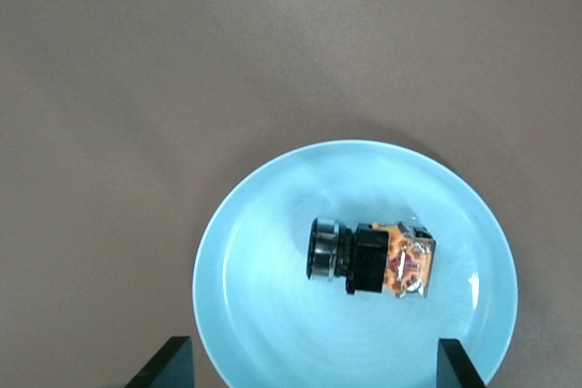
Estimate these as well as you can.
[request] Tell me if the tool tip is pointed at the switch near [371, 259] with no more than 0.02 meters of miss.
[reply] No
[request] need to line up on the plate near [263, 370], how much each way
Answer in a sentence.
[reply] Lining the jaws up with the plate near [263, 370] requires a translation of 0.039 meters to the left and 0.052 meters down.
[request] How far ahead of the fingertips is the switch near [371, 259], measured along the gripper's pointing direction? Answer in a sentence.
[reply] The switch near [371, 259] lies ahead of the gripper tips, along the gripper axis, by 0.059 meters.
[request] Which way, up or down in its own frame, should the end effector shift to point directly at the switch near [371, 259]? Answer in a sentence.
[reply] In the gripper frame, pointing straight at the switch near [371, 259] requires the gripper to move up.
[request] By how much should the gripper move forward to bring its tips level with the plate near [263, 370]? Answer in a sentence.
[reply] The forward offset of the plate near [263, 370] from the gripper's fingertips along the gripper's pointing direction is 0.094 meters.
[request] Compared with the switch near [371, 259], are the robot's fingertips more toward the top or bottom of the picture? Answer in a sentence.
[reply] The robot's fingertips are closer to the bottom edge than the switch near [371, 259].
